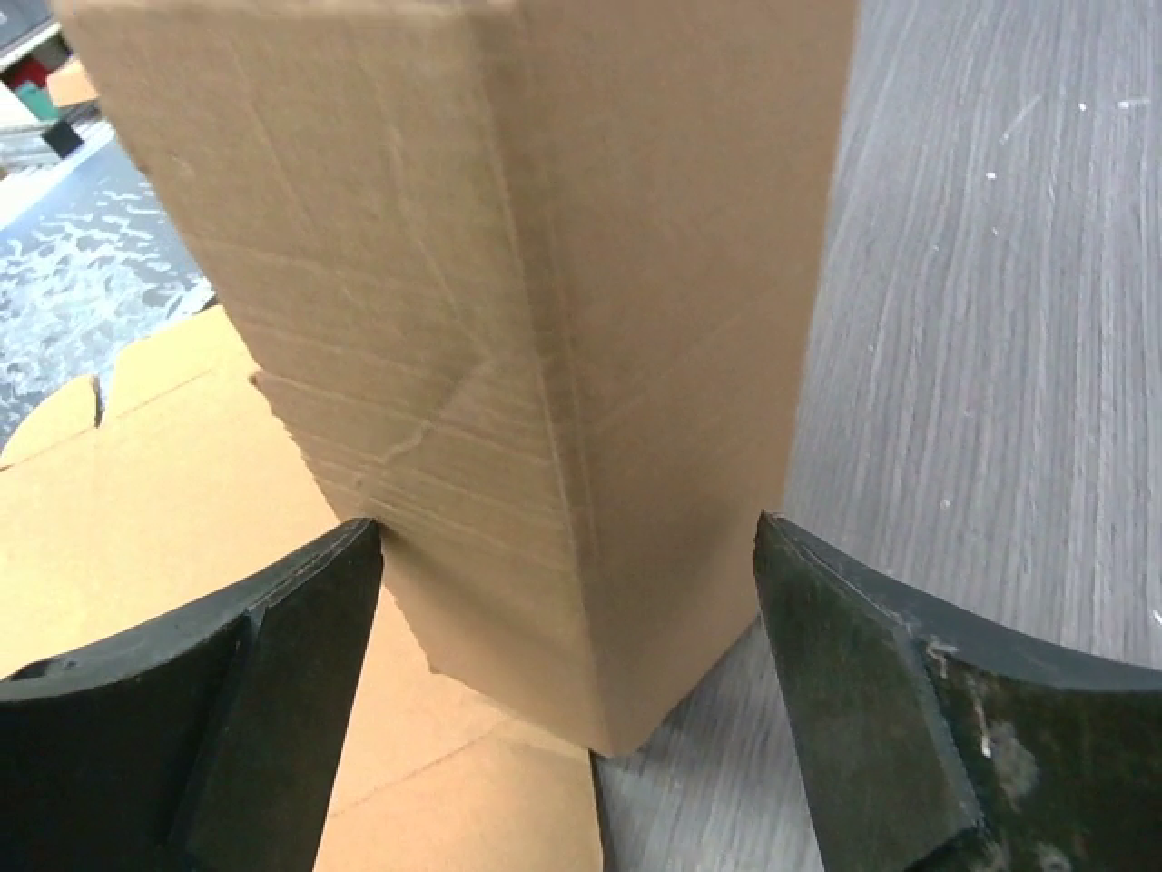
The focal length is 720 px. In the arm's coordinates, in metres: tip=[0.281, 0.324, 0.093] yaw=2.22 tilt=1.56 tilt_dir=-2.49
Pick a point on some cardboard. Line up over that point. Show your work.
Cardboard: at (147, 509)
Going straight down, the gripper lands at: (630, 673)
Offset right in the image ≈ -0.220 m
Offset up in the image ≈ 0.100 m
Image right, in the arm's axes = (cos(yaw), sin(yaw)) = (cos(2.22), sin(2.22)) = (-0.605, 0.797)
Image up, in the arm's axes = (-sin(yaw), cos(yaw)) = (-0.797, -0.605)
Move = offset right * image right + offset up * image up = -0.220 * (-0.605, 0.797) + 0.100 * (-0.797, -0.605) = (0.053, -0.236) m
Goal = tip + move = (0.281, 0.324) + (0.053, -0.236) = (0.334, 0.088) m
Length of the move = sqrt(0.053^2 + (-0.236)^2) = 0.242 m
Lined up before moving (within 0.02 m)? 0.242 >= 0.02, so no
